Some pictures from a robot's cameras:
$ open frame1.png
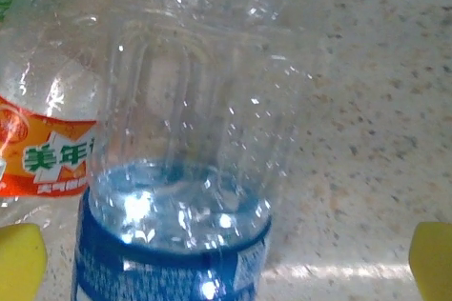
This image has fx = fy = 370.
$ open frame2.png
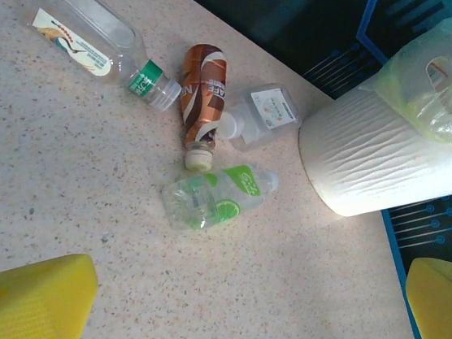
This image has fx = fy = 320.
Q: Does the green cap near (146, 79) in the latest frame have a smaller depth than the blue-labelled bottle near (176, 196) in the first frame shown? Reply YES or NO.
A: NO.
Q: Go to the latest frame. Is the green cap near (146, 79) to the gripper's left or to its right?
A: Left.
